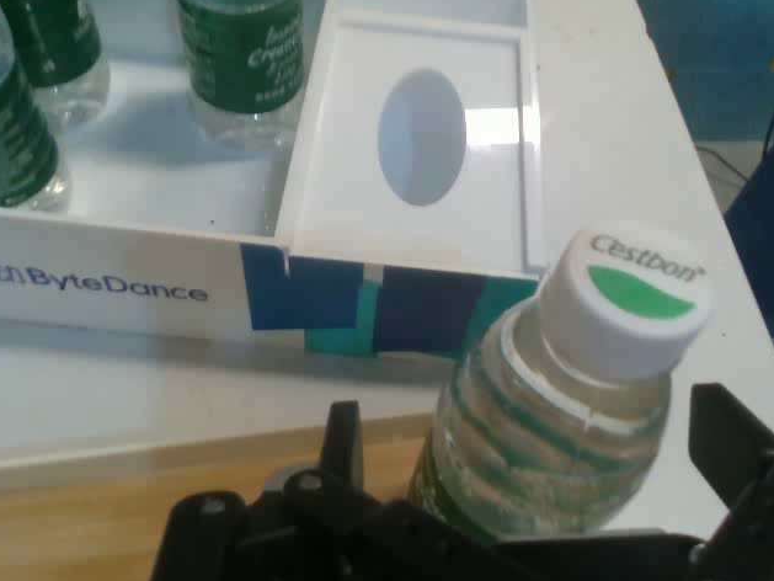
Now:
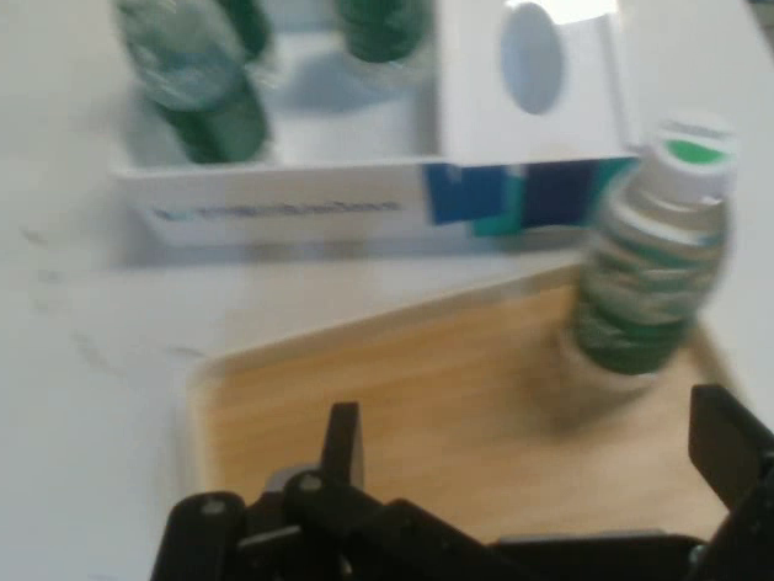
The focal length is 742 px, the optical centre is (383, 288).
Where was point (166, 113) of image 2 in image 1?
out of view
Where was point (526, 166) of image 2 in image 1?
[384, 269]
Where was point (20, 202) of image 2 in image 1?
out of view
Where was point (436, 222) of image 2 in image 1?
[254, 324]
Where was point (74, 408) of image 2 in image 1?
out of view
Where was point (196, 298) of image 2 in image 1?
out of view
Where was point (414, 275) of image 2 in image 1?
[212, 393]
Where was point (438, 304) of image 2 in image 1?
[235, 443]
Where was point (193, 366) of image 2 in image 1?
out of view
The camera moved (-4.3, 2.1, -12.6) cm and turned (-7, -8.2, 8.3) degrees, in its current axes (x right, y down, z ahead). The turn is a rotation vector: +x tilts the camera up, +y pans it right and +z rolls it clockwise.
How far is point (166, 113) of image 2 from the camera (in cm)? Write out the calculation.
In image 1: out of view, so can't triangulate
Depth by eye ≈ 43.3 cm
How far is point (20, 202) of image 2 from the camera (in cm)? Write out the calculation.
In image 1: out of view, so can't triangulate
Depth by eye ≈ 53.2 cm
